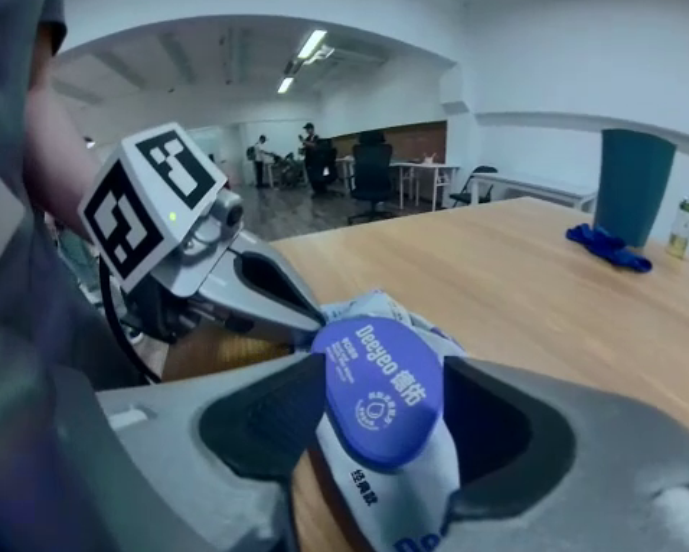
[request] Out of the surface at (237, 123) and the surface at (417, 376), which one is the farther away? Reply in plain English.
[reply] Of the pair the surface at (237, 123) and the surface at (417, 376), the one farther out is the surface at (237, 123).
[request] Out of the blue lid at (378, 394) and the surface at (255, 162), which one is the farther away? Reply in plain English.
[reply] Of the pair the blue lid at (378, 394) and the surface at (255, 162), the one farther out is the surface at (255, 162).
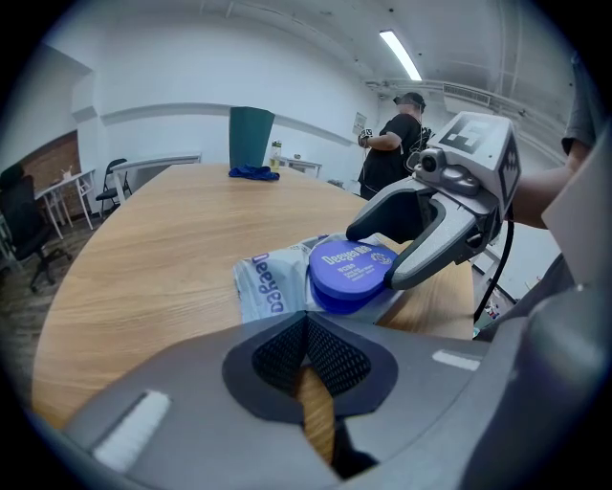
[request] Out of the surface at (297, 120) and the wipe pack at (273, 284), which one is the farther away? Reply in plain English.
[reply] Of the pair the surface at (297, 120) and the wipe pack at (273, 284), the one farther out is the surface at (297, 120).
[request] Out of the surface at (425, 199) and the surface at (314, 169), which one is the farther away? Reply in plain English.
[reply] Of the pair the surface at (425, 199) and the surface at (314, 169), the one farther out is the surface at (314, 169).
